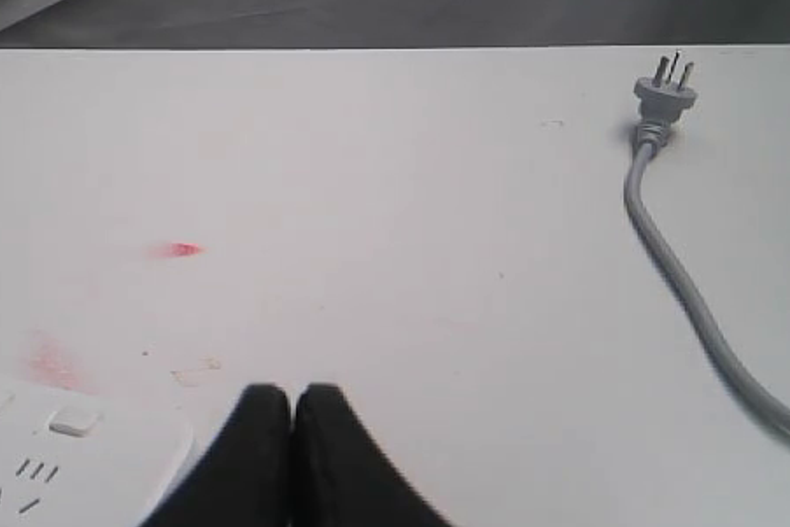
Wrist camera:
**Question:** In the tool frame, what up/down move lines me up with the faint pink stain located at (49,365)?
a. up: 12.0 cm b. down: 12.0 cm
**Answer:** b.

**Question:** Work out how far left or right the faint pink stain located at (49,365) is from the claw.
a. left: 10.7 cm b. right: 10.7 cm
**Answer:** a.

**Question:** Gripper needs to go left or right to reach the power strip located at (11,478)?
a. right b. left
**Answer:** b.

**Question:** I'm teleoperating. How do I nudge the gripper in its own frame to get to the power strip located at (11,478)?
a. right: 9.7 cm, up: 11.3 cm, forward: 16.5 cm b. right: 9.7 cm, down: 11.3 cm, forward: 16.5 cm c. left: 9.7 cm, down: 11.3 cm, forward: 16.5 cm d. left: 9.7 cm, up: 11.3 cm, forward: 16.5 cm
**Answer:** c.

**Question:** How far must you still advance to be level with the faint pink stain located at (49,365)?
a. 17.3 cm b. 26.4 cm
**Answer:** b.

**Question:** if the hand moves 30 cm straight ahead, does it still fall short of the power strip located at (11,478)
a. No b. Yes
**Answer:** a.

